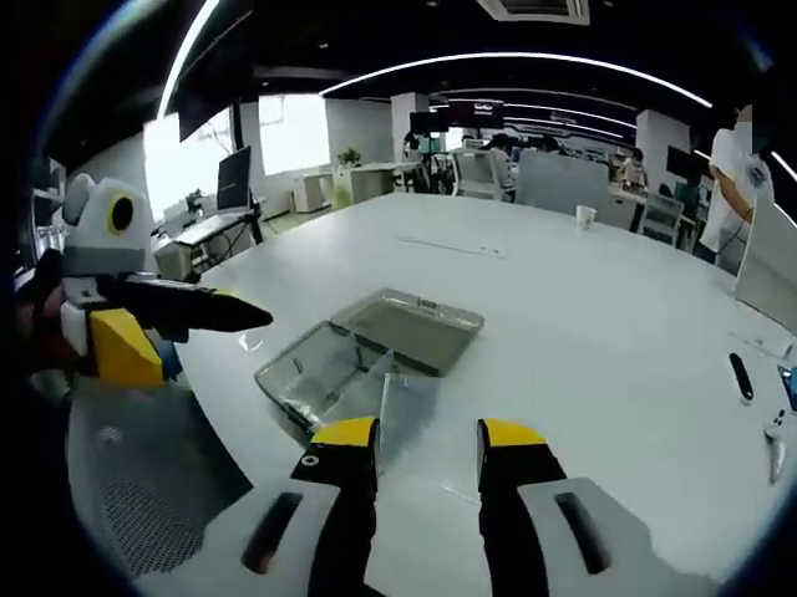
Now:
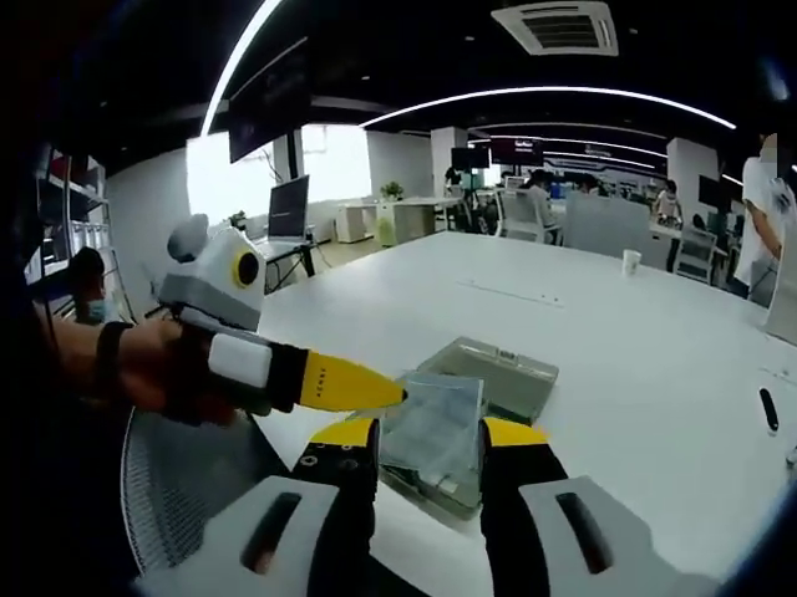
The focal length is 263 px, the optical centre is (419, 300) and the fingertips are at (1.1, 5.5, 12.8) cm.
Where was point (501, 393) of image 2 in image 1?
[414, 343]
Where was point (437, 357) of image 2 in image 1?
[357, 308]
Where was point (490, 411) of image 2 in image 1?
[396, 361]
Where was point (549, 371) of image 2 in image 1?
[472, 320]
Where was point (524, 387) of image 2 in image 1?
[441, 337]
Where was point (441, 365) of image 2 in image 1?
[360, 315]
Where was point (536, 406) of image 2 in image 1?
[451, 356]
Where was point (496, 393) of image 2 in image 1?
[409, 343]
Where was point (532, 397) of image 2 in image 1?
[448, 347]
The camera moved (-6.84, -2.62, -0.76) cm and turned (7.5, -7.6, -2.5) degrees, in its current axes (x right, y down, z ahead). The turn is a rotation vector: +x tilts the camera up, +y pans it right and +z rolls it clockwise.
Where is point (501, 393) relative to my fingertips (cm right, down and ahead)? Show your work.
Match in image 1: (414, 343)
Lens distortion: too large to triangulate
Depth ≈ 30.2 cm
Right of the camera ≈ 10.2 cm
Down from the camera ≈ 11.7 cm
From the fingertips = (right, down, depth) − fingertips = (10.2, 11.7, 30.2) − (1.1, 5.5, 12.8) = (9.1, 6.2, 17.4) cm
Is that point where the fingertips would close? no
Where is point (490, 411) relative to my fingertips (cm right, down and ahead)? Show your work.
Match in image 1: (396, 361)
Lens distortion: too large to triangulate
Depth ≈ 26.2 cm
Right of the camera ≈ 7.7 cm
Down from the camera ≈ 12.1 cm
From the fingertips = (right, down, depth) − fingertips = (7.7, 12.1, 26.2) − (1.1, 5.5, 12.8) = (6.6, 6.6, 13.4) cm
Is that point where the fingertips would close? no
